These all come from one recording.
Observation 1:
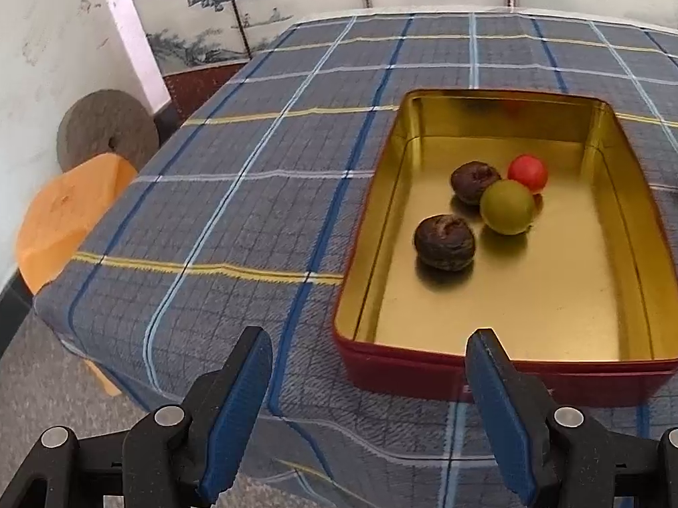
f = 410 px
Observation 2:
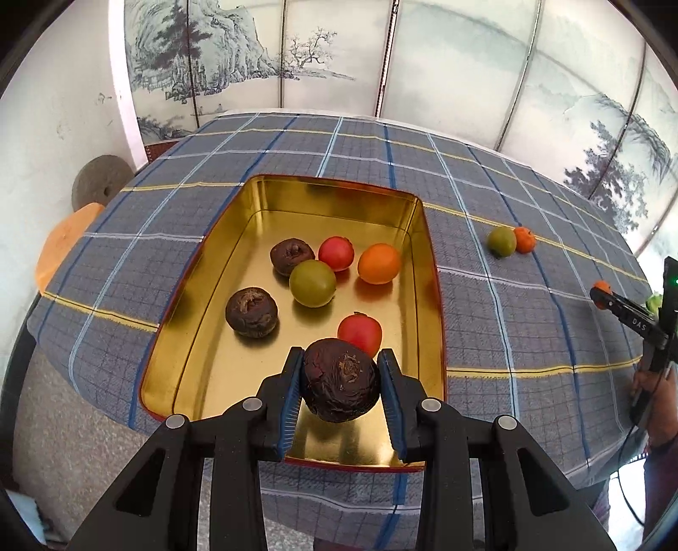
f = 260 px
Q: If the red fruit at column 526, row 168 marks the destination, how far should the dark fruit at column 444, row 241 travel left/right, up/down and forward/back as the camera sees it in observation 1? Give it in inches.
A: 2.6 inches to the right, 2.0 inches up and 1.4 inches forward.
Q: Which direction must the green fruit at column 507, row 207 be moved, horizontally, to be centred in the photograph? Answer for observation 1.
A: Left.
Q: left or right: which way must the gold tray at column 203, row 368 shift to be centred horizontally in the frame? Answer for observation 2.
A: Right.
